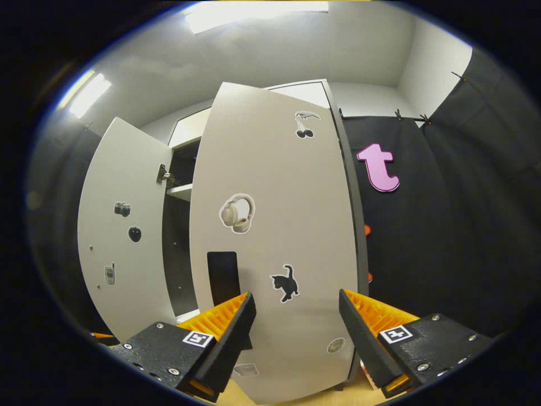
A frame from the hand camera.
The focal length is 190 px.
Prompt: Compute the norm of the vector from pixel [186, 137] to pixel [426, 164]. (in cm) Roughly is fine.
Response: 102 cm.

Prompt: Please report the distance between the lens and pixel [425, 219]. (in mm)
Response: 558 mm.

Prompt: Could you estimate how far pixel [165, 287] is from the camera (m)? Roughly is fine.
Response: 0.38 m.

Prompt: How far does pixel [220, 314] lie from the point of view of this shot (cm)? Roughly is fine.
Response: 10 cm.

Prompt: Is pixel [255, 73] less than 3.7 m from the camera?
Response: Yes.

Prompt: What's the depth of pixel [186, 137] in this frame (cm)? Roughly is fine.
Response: 48 cm.

